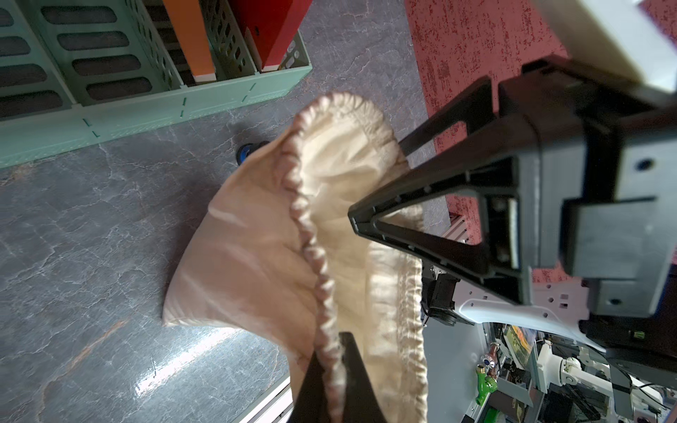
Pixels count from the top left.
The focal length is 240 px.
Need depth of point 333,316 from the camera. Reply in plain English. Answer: It's roughly 75 mm from the lens.
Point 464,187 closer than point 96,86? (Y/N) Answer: Y
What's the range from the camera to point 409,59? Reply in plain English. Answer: Roughly 596 mm from the viewpoint.
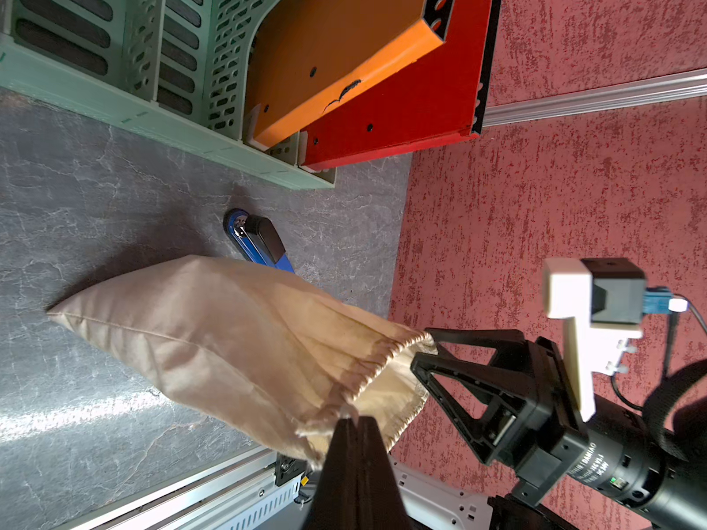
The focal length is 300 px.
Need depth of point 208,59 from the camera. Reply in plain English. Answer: It's roughly 353 mm from the lens.
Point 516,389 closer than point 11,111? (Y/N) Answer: Y
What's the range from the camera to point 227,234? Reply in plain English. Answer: Roughly 404 mm from the viewpoint.
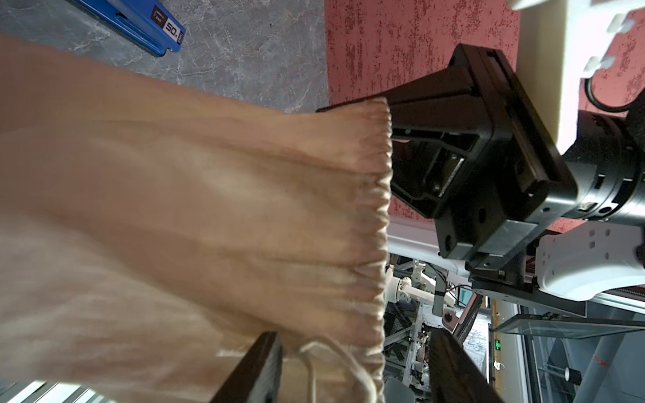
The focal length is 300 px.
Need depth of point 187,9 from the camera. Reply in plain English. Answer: It's roughly 344 mm from the lens.
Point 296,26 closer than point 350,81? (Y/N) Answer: Y
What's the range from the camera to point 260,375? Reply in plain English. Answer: Roughly 82 mm from the viewpoint.
